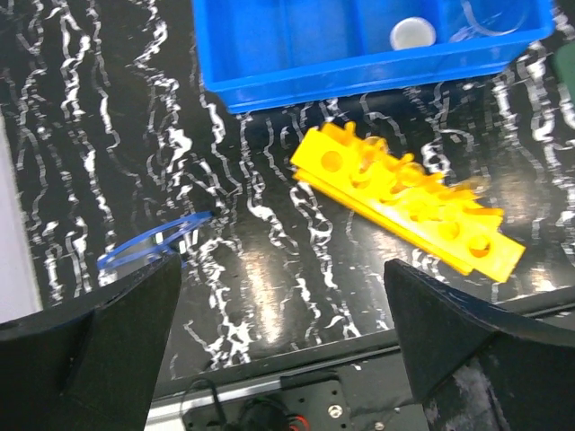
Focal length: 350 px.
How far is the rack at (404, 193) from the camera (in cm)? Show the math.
Physical size ≈ 23.0 cm
Opposite edges: (306, 133), (521, 256)
Size in the image = sqrt((521 - 306)^2 + (256 - 133)^2) = 248 px
Depth = focal length * physical size / size in the image = 350 * 23.0 / 248 = 32.5 cm
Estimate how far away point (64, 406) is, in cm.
7.1
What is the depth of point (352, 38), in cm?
42.9
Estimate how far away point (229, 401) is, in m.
0.423
